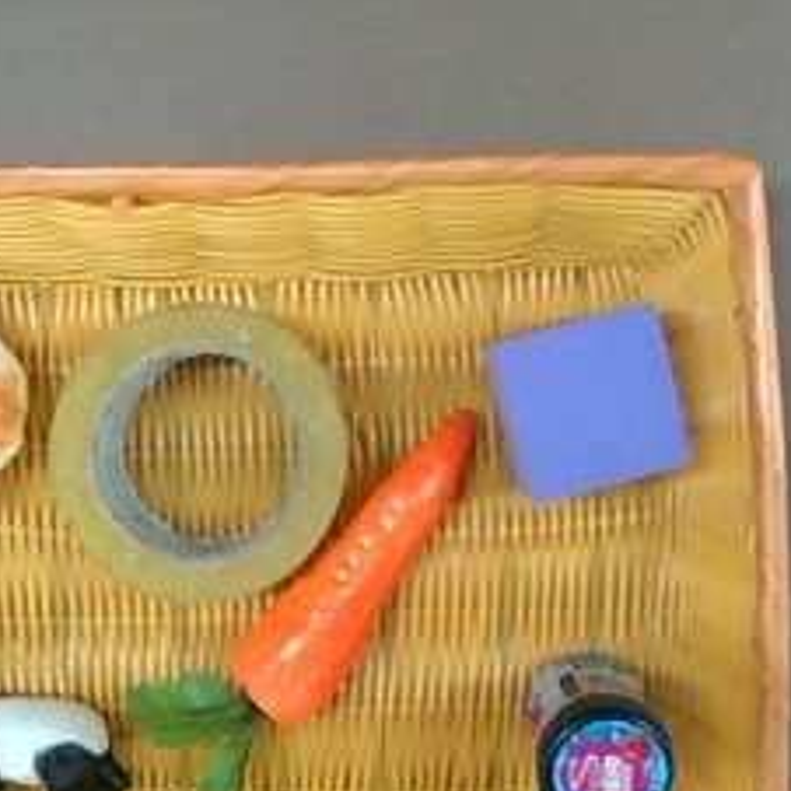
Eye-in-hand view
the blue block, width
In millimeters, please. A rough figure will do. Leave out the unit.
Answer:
64
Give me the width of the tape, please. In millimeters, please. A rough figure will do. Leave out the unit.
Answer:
110
